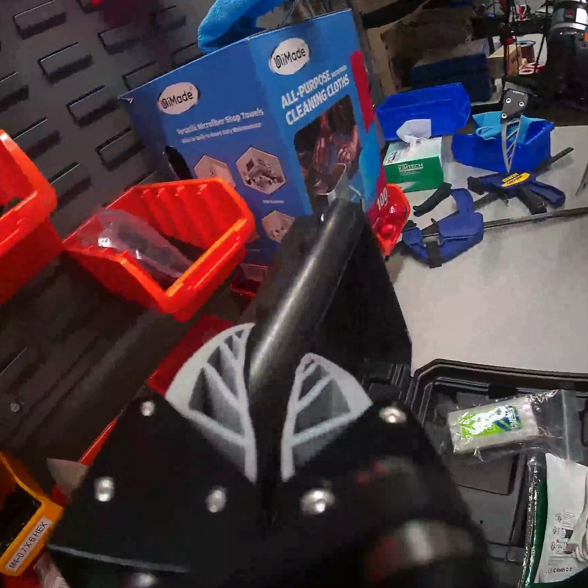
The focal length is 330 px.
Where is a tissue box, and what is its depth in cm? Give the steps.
Position in the image: (414, 169)
Edge pixels: (412, 146), (416, 190)
Size in the image = √((416 - 412)² + (190 - 146)²) = 44 px
Physical size ≈ 9.6 cm
Distance = focal length · physical size / size in the image = 330 · 9.6 / 44 = 72.0 cm
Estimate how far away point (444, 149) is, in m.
0.686
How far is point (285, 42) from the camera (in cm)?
22.7
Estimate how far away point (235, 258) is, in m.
0.275
